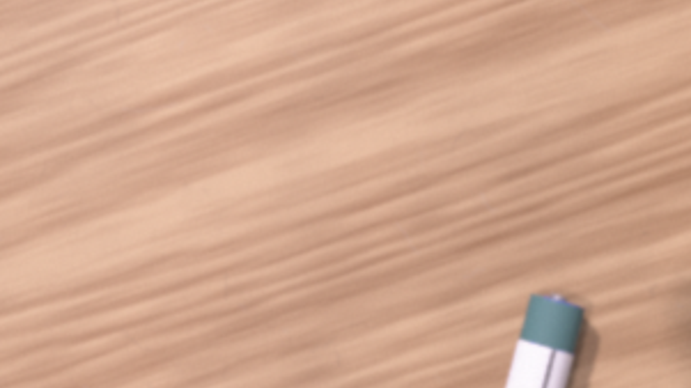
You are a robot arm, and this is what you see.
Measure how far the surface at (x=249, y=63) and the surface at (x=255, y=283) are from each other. 6.0 cm
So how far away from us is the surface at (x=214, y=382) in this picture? 33.1 cm
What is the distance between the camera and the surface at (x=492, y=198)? 32.7 cm
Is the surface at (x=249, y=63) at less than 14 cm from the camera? No
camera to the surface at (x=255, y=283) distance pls 33.2 cm
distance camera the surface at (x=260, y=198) 33.4 cm
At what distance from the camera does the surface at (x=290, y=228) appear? 33.2 cm
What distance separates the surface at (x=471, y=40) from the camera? 33.1 cm
